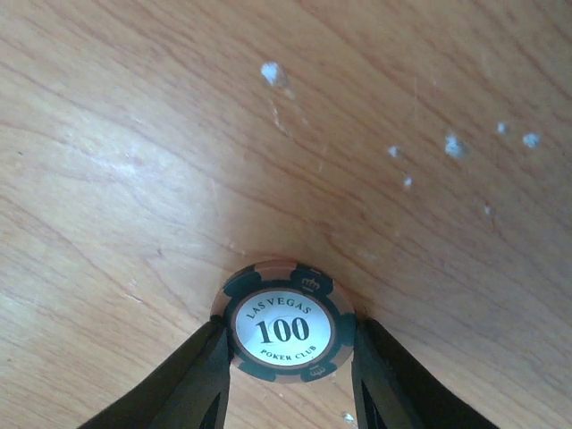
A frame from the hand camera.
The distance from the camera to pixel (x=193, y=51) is 7.1 cm.
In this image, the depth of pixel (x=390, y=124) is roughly 7.3 cm.
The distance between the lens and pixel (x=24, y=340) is 10.9 cm.
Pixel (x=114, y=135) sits 7.9 cm from the camera.
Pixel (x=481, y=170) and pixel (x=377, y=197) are 2.3 cm apart.
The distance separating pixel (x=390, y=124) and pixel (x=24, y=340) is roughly 12.4 cm.
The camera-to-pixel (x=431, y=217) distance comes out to 8.1 cm.
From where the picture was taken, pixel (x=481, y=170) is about 7.5 cm away.
